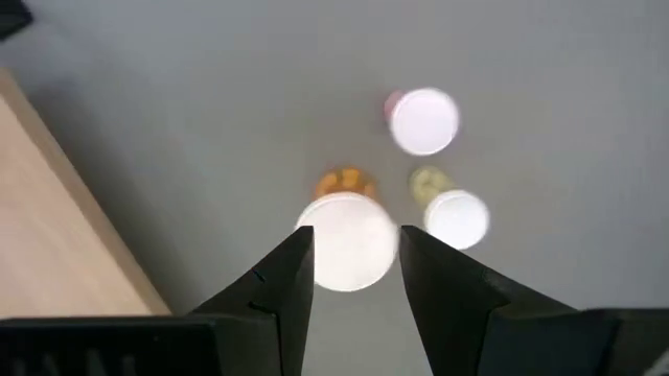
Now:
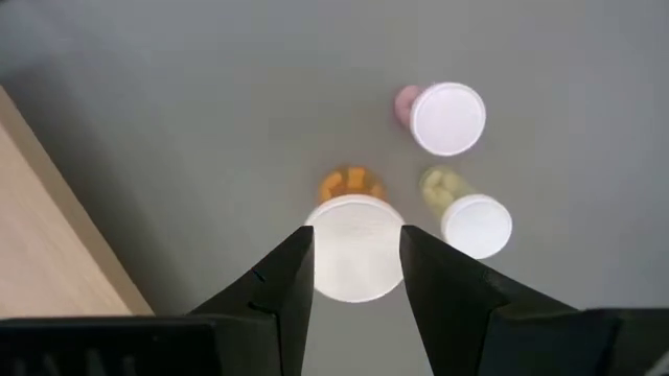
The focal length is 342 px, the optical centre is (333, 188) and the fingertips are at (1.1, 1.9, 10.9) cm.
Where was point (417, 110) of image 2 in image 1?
[396, 114]
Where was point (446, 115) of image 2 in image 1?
[423, 118]
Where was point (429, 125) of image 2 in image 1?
[407, 128]
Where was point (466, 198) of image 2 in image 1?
[447, 194]
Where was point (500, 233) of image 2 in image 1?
[478, 225]
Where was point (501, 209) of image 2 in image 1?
[479, 203]
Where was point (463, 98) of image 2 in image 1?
[438, 103]
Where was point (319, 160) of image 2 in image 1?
[315, 161]
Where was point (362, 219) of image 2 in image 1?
[353, 215]
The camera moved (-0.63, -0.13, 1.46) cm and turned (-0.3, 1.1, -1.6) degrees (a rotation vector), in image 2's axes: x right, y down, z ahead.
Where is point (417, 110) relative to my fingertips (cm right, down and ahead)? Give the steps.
Same point in image 1: (396, 114)
Lens distortion: small
Corrected for the turn = (396, 114) rotated by (0.3, -1.1, 1.6) degrees = (391, 114)
Parallax in x = 391 - 417 = -26 px
Pixels from centre = 391 - 333 = 58 px
Depth = (focal length * move right - pixels from centre * move ahead) / parallax = (342 * (-0.63) - 58 * 1.46) / (-26) = (-215.46 - 84.68) / (-26) = -300.14 / (-26) = 11.5 cm
Right of the camera = (x - centre x) * depth / focal length = (417 - 333) * 11.5 / 342 = 2.8 cm
Down from the camera = (y - centre y) * depth / focal length = (110 - 188) * 11.5 / 342 = -2.6 cm
Offset = (right, down, depth) - fingertips = (2.8, -2.6, 11.5) - (1.1, 1.9, 10.9) = (1.7, -4.5, 0.6) cm
Is that point where the fingertips would close? no
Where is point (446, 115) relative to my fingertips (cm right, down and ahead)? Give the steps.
Same point in image 1: (423, 118)
Lens distortion: small
Corrected for the turn = (423, 118) rotated by (0.3, -1.1, 1.6) degrees = (418, 119)
Parallax in x = 418 - 446 = -28 px
Pixels from centre = 418 - 333 = 85 px
Depth = (focal length * move right - pixels from centre * move ahead) / parallax = (342 * (-0.63) - 85 * 1.46) / (-28) = (-215.46 - 124.1) / (-28) = -339.56 / (-28) = 12.1 cm
Right of the camera = (x - centre x) * depth / focal length = (446 - 333) * 12.1 / 342 = 4.0 cm
Down from the camera = (y - centre y) * depth / focal length = (115 - 188) * 12.1 / 342 = -2.6 cm
Offset = (right, down, depth) - fingertips = (4.0, -2.6, 12.1) - (1.1, 1.9, 10.9) = (2.9, -4.5, 1.2) cm
Is that point where the fingertips would close? no
